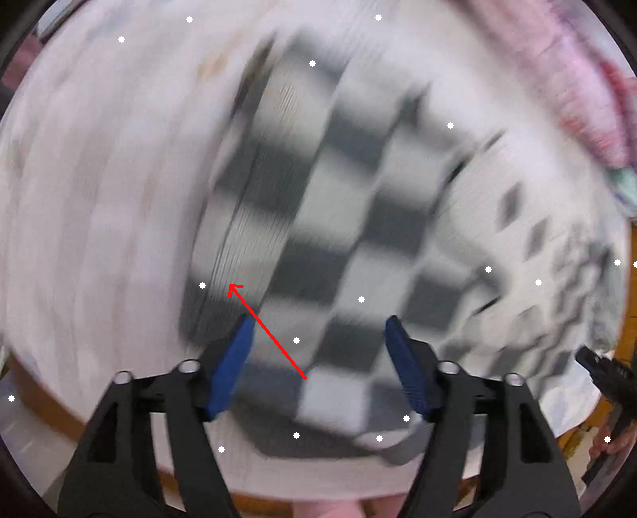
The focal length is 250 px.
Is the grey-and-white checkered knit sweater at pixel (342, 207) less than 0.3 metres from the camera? Yes.
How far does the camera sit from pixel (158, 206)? Approximately 0.181 metres.
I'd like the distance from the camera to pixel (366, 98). Approximately 0.186 metres.
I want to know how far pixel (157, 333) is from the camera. Approximately 0.182 metres.
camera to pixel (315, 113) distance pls Approximately 0.178 metres.
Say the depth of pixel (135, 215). Approximately 0.178 metres.
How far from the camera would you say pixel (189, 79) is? Approximately 0.169 metres.
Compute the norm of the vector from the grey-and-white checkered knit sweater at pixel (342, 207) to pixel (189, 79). Approximately 0.201 metres.
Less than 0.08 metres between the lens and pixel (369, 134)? No.
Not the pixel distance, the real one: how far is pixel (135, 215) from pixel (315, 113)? Approximately 0.185 metres.
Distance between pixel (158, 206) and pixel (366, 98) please Approximately 0.211 metres.
